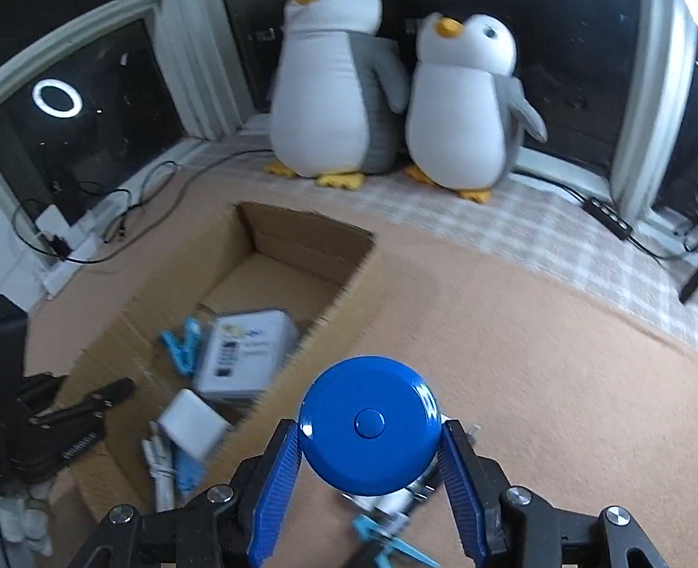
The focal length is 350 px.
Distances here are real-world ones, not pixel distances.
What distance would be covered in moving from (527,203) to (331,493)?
35.0 cm

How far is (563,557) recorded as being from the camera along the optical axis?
50 mm

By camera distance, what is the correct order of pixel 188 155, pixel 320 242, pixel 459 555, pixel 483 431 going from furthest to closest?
pixel 188 155
pixel 320 242
pixel 483 431
pixel 459 555

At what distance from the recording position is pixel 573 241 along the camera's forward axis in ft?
0.994

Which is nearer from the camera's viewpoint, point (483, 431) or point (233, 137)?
point (483, 431)

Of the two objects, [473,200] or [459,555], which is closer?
[459,555]

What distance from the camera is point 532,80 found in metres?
0.326

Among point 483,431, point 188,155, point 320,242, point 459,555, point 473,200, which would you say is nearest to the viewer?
point 459,555

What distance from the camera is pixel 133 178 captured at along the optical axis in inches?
22.45

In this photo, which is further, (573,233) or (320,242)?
(573,233)

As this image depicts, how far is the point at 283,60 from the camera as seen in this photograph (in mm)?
367

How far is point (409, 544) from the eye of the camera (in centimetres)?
15.8

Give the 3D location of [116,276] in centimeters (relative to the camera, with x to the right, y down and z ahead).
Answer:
(-31.6, -2.2, 39.7)

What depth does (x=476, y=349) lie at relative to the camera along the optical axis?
0.786 feet

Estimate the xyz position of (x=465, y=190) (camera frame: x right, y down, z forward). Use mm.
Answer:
(129, -109, 368)

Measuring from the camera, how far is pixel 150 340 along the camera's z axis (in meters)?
0.277

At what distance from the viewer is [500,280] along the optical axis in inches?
10.99

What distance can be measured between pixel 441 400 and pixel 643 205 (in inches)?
13.35

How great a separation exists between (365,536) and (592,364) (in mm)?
204

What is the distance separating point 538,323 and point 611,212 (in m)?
0.202

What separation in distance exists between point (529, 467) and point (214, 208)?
457mm

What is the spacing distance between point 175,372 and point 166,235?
24.0 centimetres

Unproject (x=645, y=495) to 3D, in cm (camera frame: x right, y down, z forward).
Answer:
(20.1, 13.2, 13.5)
